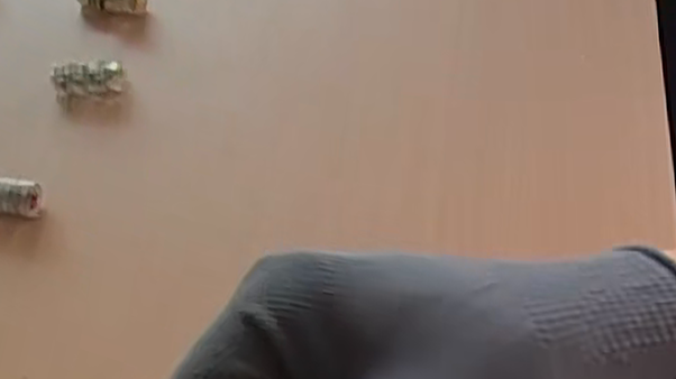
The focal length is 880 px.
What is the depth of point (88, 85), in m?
0.430
